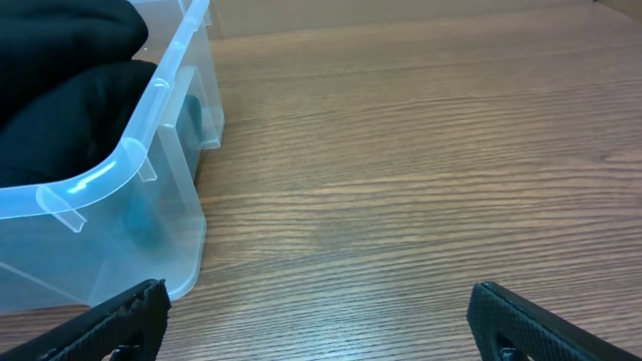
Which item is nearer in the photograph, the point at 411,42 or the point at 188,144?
the point at 188,144

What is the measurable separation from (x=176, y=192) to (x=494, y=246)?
0.238 metres

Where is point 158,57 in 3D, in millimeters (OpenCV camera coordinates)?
(-177, -135, 360)

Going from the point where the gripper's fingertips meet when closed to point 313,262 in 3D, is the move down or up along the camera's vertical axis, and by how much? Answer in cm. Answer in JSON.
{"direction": "down", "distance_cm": 2.9}

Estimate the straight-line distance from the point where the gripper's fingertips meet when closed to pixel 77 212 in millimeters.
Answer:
119

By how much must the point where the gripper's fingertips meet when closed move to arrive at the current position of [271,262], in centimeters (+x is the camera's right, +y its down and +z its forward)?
(-3.6, 3.0, 16.0)

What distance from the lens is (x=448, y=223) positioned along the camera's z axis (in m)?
0.269

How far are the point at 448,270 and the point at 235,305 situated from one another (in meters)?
0.158

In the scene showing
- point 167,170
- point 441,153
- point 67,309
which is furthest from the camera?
point 441,153

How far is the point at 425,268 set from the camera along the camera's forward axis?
0.243m

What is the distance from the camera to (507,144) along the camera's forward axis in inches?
12.98

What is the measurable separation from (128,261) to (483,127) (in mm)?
348

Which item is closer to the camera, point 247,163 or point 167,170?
point 167,170

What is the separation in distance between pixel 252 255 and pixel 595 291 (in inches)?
9.72

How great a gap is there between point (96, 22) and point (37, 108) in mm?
98

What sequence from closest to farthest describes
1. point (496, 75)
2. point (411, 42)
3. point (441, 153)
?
point (441, 153) < point (496, 75) < point (411, 42)

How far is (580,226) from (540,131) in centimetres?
12.3

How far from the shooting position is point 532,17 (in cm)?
54.4

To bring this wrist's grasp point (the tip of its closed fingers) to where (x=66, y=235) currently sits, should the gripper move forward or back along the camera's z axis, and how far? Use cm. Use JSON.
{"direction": "forward", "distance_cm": 6.6}

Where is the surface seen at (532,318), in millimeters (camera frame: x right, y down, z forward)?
(46, 30, 69)

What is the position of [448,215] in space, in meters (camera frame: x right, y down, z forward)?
(0.111, 0.030, 0.275)

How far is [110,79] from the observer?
0.774 feet

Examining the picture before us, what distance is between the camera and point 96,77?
228 mm

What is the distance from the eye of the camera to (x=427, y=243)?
25.7 cm

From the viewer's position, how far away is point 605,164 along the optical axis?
302 mm

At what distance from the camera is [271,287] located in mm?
241

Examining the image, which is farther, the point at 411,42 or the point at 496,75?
the point at 411,42
